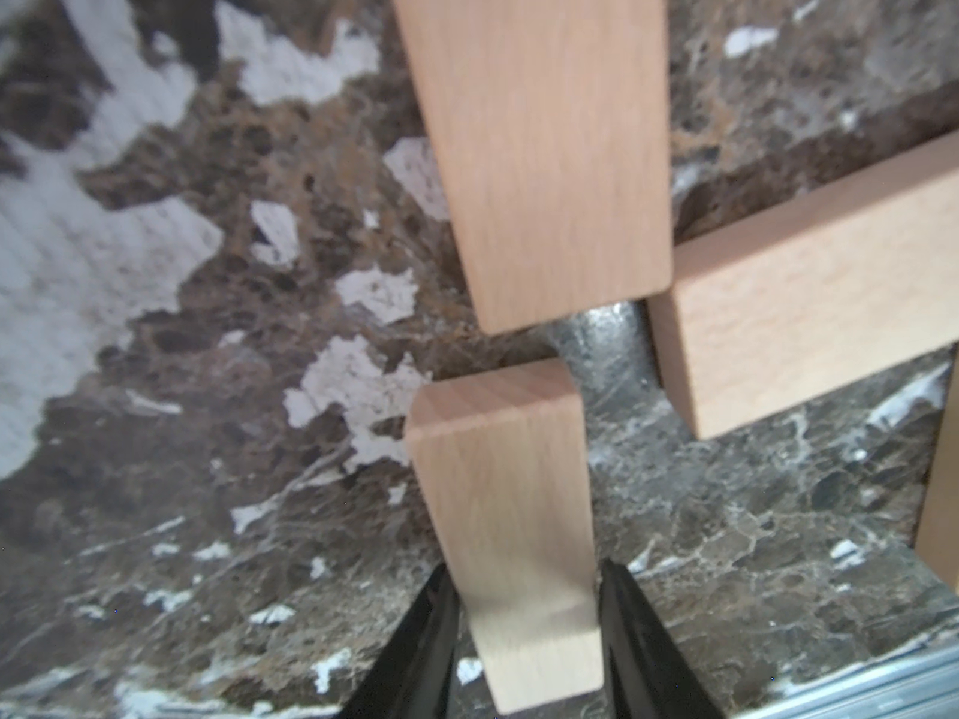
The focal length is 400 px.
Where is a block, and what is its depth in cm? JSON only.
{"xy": [495, 430], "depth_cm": 6.5}
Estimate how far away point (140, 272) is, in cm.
6.1
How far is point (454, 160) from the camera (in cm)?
4.7
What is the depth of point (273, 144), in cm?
5.6
